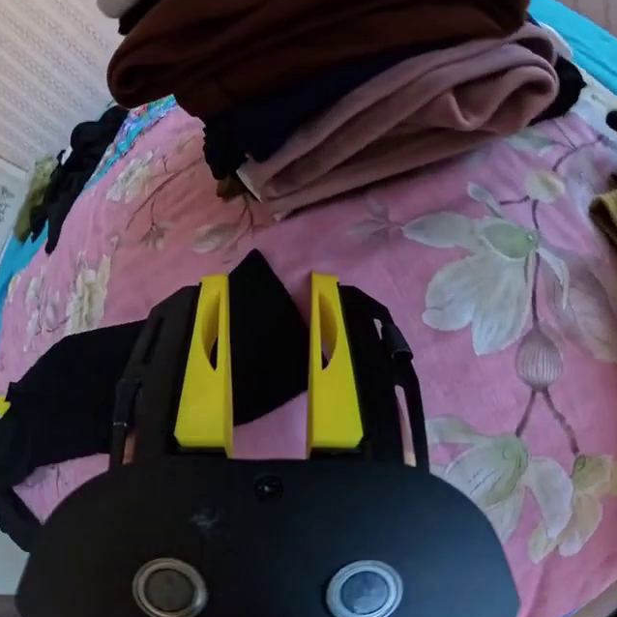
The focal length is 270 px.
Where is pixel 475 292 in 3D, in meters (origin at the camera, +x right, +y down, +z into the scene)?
(0.097, -0.007, 0.143)

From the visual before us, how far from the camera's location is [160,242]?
0.901 feet

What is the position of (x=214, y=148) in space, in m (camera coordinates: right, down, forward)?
(-0.070, -0.121, 0.174)

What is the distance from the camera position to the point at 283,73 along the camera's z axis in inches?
4.77

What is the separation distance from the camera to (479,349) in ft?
0.445

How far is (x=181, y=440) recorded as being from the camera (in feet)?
0.190

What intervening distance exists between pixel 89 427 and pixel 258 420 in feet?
0.684

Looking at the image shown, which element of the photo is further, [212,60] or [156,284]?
[156,284]

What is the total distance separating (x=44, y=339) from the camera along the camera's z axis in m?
0.357

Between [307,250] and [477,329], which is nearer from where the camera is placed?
[477,329]

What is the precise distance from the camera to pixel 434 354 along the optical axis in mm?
145

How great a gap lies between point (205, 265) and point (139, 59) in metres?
0.176

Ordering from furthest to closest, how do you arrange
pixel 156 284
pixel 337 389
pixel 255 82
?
pixel 156 284
pixel 255 82
pixel 337 389

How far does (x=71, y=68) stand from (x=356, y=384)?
192.8cm

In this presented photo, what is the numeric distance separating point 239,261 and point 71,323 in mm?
344

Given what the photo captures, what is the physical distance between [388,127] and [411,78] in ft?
0.108

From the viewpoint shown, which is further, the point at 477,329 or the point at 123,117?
the point at 123,117

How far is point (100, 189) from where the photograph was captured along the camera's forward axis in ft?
1.448

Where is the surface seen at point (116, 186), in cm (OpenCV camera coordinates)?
(-35.7, -22.3, 38.9)

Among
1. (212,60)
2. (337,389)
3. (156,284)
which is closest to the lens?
(337,389)

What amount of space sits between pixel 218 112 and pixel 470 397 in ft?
0.775

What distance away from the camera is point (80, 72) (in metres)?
0.749

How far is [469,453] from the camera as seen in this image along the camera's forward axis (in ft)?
0.405
